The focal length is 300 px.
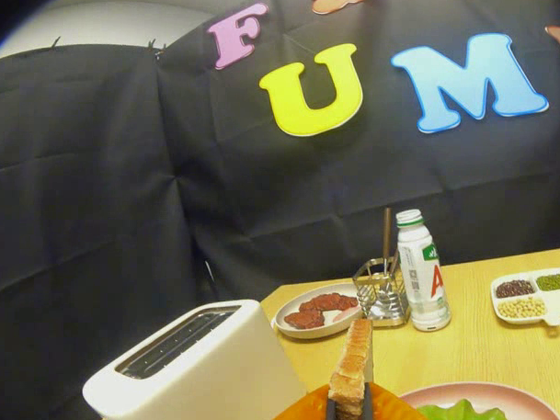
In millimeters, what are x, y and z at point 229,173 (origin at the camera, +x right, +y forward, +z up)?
(-179, 1046, 150)

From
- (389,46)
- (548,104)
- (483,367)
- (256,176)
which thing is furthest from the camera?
(256,176)

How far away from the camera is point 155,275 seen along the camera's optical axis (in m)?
0.969

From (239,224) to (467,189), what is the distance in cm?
72.9

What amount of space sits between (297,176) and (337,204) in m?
0.159

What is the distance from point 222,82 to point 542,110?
1.053 meters

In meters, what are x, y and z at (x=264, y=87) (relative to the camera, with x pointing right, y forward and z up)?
(-0.077, 0.968, 0.485)

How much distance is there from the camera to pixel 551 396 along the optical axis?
0.149 meters

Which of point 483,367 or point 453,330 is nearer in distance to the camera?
point 483,367

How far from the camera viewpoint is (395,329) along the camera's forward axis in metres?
0.435

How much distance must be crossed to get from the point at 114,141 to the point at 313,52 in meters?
0.755

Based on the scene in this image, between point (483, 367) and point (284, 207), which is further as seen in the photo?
point (284, 207)

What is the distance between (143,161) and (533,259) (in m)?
1.259

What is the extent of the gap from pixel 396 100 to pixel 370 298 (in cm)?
61.9

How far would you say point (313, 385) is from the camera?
349 millimetres

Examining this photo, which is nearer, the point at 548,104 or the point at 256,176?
the point at 548,104

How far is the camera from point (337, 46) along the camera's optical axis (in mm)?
833

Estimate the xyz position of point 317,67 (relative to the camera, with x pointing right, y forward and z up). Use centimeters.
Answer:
(8.7, 87.1, 53.3)

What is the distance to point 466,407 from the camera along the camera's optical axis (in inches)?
6.90

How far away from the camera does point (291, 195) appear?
934 mm

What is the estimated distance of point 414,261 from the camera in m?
0.394

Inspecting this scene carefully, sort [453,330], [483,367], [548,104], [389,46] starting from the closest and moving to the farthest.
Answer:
[483,367]
[453,330]
[548,104]
[389,46]

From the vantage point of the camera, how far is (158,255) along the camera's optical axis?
3.294ft
